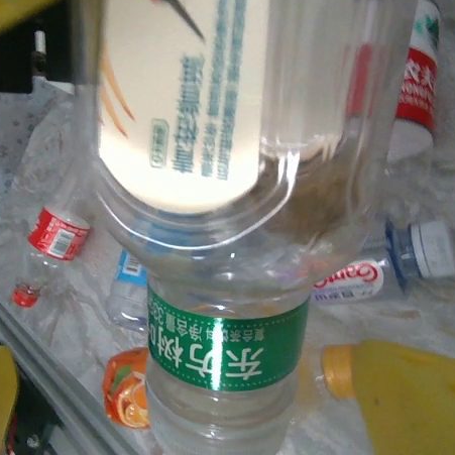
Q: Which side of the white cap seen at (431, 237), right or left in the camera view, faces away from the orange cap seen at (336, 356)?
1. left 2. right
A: 2
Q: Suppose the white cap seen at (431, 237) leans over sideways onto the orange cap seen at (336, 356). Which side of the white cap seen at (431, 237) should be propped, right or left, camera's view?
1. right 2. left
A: 2
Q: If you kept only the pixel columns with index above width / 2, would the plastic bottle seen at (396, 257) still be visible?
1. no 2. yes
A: 2
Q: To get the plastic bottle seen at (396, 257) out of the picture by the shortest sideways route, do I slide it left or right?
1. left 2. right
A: 2
